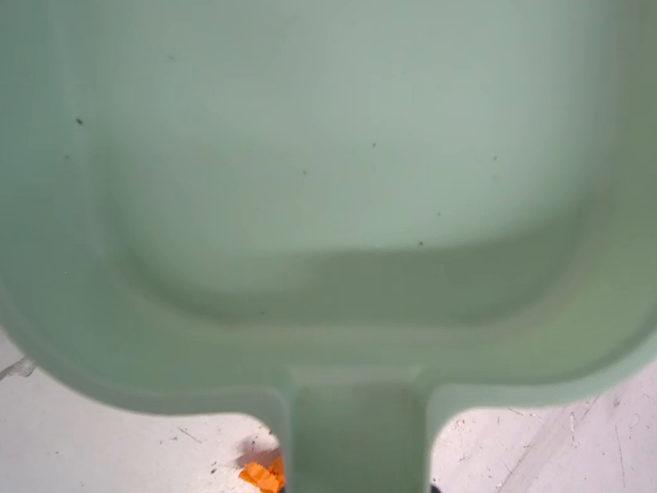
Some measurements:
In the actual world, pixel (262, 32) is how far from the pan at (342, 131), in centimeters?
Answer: 2.6 centimeters
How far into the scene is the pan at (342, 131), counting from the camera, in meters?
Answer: 0.097 meters
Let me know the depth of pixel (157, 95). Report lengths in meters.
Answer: 0.098 meters
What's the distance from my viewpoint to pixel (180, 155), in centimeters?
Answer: 9.8 centimeters
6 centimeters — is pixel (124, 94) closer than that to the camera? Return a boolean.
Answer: false
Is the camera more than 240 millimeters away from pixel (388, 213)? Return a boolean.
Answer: false
